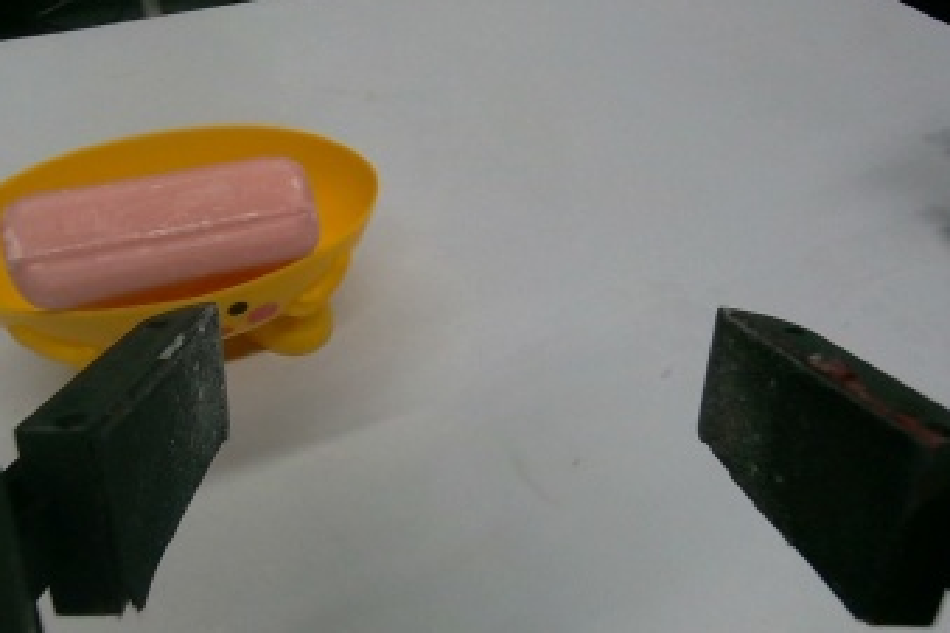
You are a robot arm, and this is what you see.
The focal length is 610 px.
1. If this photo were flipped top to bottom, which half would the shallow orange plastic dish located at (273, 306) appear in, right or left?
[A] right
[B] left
[B] left
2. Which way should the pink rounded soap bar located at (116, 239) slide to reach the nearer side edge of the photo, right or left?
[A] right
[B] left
[B] left
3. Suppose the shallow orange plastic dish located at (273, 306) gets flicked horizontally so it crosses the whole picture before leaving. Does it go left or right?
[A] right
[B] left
[A] right
